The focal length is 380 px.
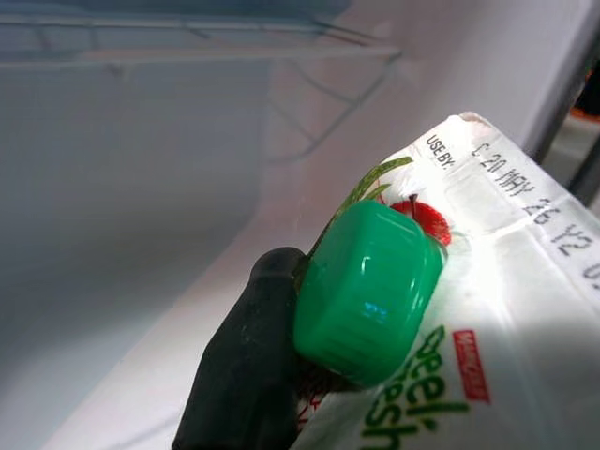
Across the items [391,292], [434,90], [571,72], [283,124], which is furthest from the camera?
[283,124]

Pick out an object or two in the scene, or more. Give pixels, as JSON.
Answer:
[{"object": "juice carton", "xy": [487, 308]}, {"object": "green cap", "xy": [367, 289]}]

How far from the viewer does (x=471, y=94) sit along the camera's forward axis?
0.24 metres

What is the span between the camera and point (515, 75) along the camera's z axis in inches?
8.48

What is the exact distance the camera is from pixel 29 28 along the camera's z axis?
0.799 feet

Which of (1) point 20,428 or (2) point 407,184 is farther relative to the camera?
(1) point 20,428

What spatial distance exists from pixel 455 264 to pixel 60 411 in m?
0.27

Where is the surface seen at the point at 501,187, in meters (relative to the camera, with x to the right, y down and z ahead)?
(0.035, -0.007, 0.067)

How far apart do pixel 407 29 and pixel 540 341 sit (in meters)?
0.25

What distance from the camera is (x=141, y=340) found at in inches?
10.92

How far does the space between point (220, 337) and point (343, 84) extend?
292 millimetres

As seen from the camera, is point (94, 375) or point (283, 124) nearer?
point (94, 375)

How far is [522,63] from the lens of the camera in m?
0.21

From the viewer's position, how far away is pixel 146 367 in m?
0.26

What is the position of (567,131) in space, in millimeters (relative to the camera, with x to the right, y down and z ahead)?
(148, -53, 211)

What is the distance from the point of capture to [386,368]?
0.07m

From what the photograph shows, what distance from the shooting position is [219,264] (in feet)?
1.13

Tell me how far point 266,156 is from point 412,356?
327mm
